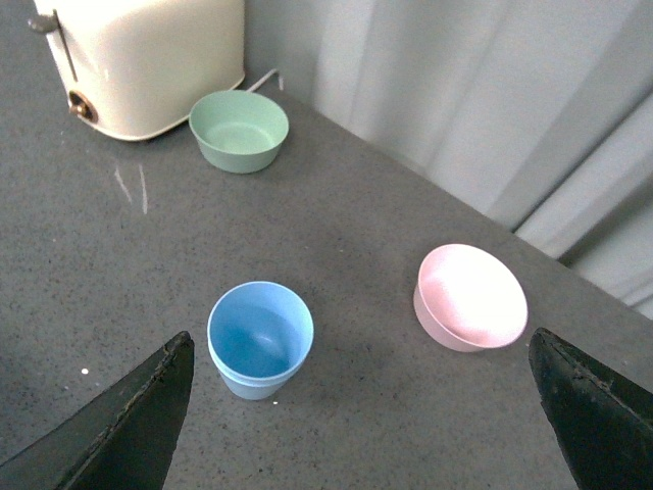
| the spot at pixel (616, 111) z-depth (mm) | 400 |
| closest between the spot at pixel (235, 86) and the spot at pixel (587, 232) | spot at pixel (587, 232) |
| the spot at pixel (85, 277) depth (from camera) (mm) | 395 |
